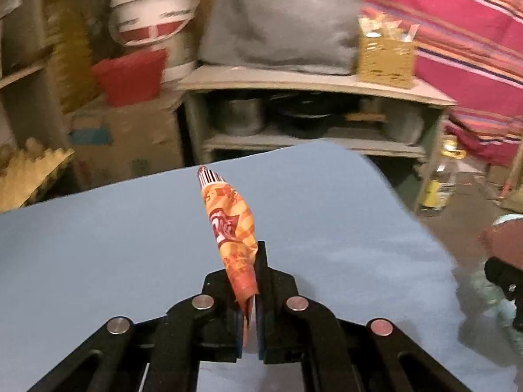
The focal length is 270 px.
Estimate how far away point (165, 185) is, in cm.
38.8
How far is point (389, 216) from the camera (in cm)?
31.8
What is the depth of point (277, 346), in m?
0.059
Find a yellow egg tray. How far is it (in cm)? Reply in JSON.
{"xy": [26, 179], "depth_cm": 52.7}
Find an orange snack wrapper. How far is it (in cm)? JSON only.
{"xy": [231, 218], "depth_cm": 12.1}
